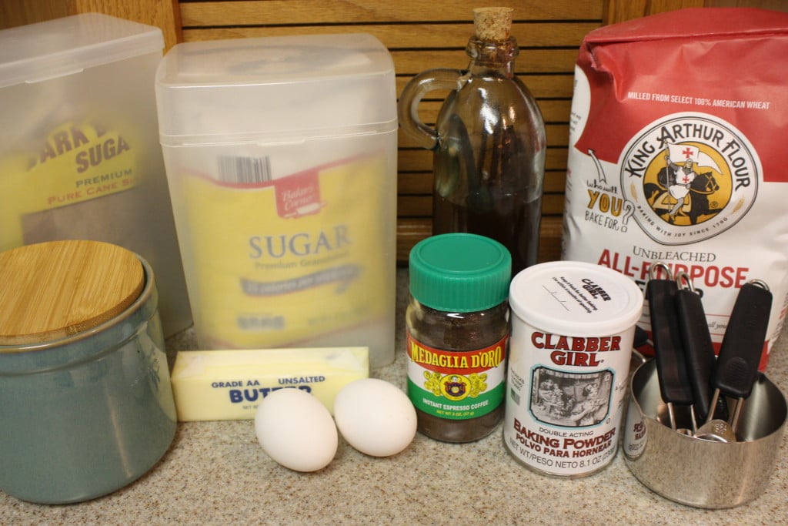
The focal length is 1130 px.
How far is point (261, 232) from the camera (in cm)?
66.5
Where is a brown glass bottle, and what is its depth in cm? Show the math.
Location: (484, 142)
Edges: (474, 10), (512, 273)
Span in pixels = sqrt((512 - 474)**2 + (273 - 10)**2) = 266 px
Physical span ~ 16.5 cm
Distance = focal length * physical span / span in pixels = 1130 * 16.5 / 266 = 70.1 cm
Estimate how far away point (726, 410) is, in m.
0.642
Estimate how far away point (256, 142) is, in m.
0.645
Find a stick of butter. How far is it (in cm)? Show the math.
Location: (259, 379)
Edges: (172, 390), (368, 363)
Span in pixels = sqrt((368 - 172)**2 + (390 - 363)**2) = 198 px
Physical span ~ 11.9 cm
Distance = focal length * physical span / span in pixels = 1130 * 11.9 / 198 = 67.9 cm
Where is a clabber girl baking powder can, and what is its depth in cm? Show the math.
Location: (568, 365)
Edges: (557, 475), (579, 263)
Span in pixels = sqrt((579 - 557)**2 + (475 - 263)**2) = 213 px
Physical span ~ 11.8 cm
Distance = focal length * physical span / span in pixels = 1130 * 11.8 / 213 = 62.6 cm
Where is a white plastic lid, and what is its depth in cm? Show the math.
Location: (274, 90)
Edges: (156, 95), (395, 83)
Span in pixels = sqrt((395 - 156)**2 + (95 - 83)**2) = 239 px
Physical span ~ 13.7 cm
Distance = focal length * physical span / span in pixels = 1130 * 13.7 / 239 = 64.8 cm
